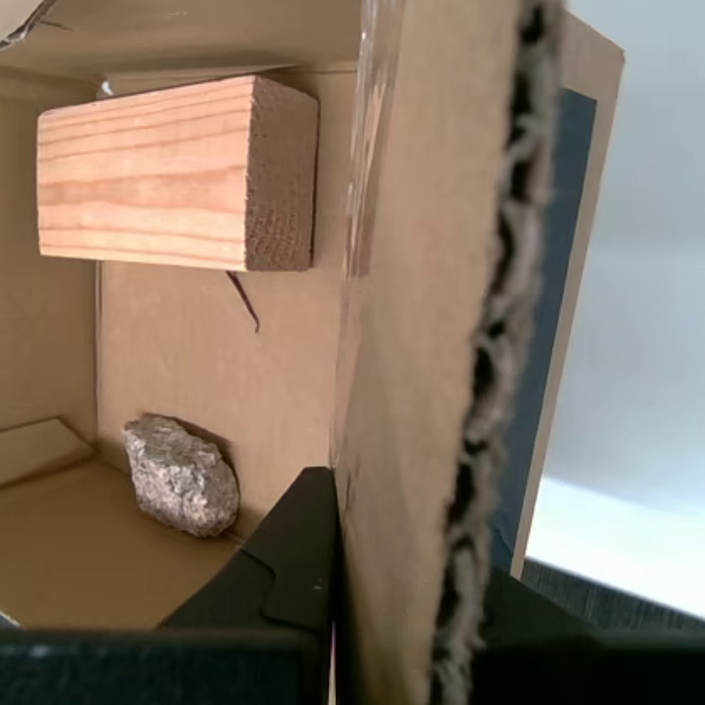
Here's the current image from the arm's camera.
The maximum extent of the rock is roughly 6.2 cm.
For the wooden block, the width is 5.7 cm.
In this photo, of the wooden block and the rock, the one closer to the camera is the wooden block.
